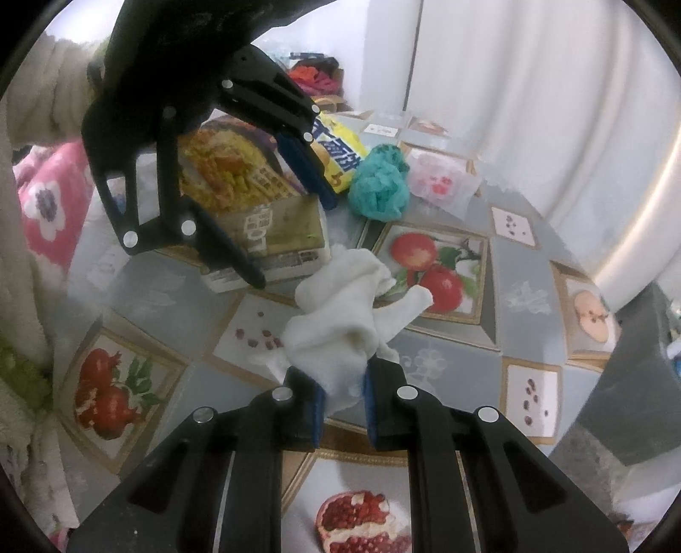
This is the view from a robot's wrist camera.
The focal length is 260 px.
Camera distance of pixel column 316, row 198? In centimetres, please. 17.6
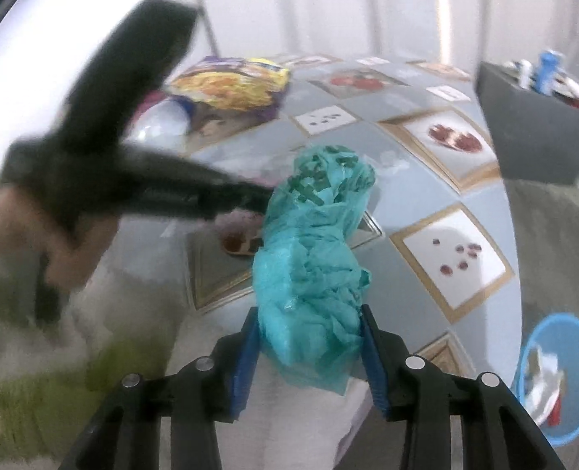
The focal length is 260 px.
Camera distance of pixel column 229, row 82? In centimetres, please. 29.8
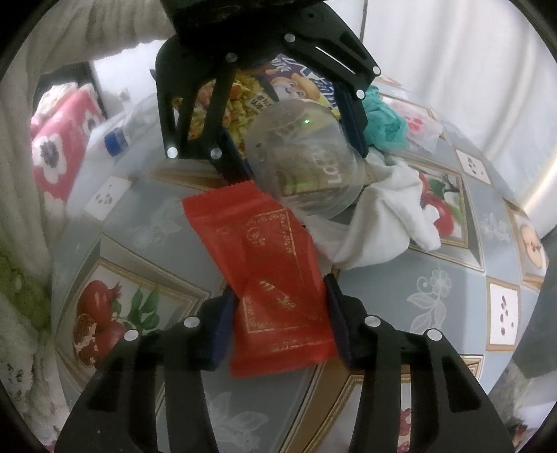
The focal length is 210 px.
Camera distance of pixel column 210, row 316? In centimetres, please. 8.1
